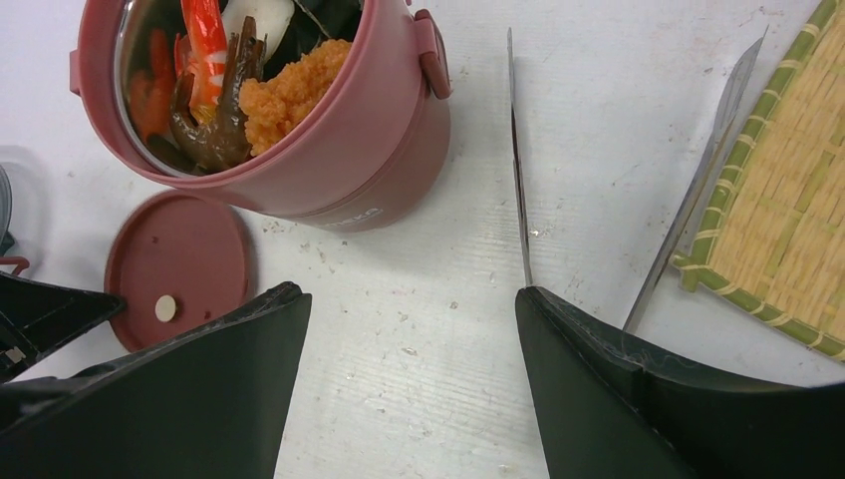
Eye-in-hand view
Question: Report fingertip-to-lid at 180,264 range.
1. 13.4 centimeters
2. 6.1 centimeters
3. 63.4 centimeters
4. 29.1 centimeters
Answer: 4

